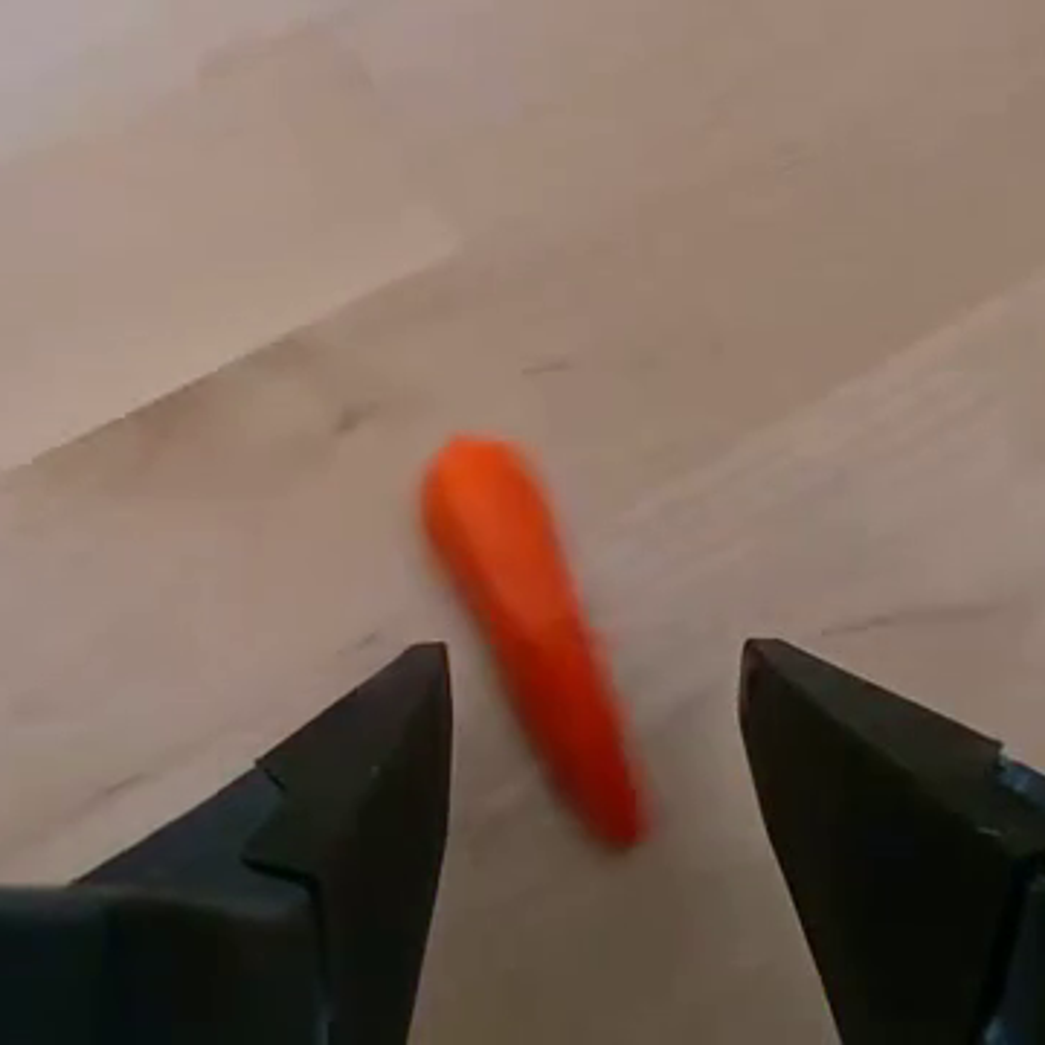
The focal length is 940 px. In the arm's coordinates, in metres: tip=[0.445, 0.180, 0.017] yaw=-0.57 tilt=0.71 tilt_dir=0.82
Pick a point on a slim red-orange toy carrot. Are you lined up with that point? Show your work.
Slim red-orange toy carrot: at (486, 503)
Going straight down, the gripper lands at: (573, 709)
Gap right in the image ≈ -0.011 m
Gap up in the image ≈ 0.026 m
Image right, in the arm's axes = (cos(yaw), sin(yaw)) = (cos(-0.57), sin(-0.57)) = (0.842, -0.540)
Image up, in the arm's axes = (-sin(yaw), cos(yaw)) = (0.540, 0.842)
Move = gap right × image right + gap up × image up = -0.011 × (0.842, -0.540) + 0.026 × (0.540, 0.842) = (0.005, 0.028) m
Goal = tip + move = (0.445, 0.180) + (0.005, 0.028) = (0.450, 0.208) m
Length of the move = √(0.005² + 0.028²) = 0.028 m
Lined up (within 0.02 m)? 0.028 ≥ 0.02, so no
